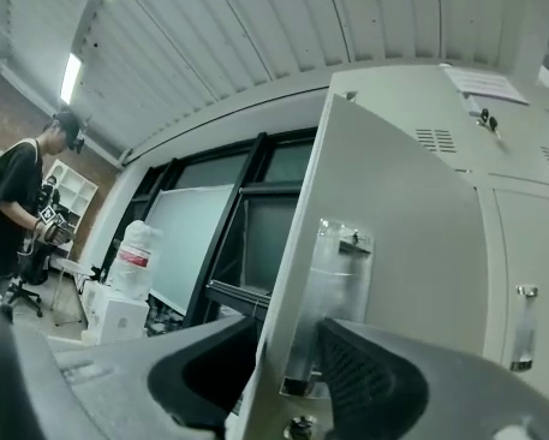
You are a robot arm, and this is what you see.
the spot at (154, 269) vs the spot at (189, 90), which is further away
the spot at (189, 90)
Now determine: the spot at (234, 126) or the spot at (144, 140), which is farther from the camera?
the spot at (144, 140)
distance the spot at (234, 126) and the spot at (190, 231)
about 119 cm
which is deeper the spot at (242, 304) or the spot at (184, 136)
the spot at (184, 136)
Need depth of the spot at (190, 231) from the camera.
about 176 cm
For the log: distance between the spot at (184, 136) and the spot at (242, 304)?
about 220 cm
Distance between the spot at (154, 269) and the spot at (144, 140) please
about 305 cm
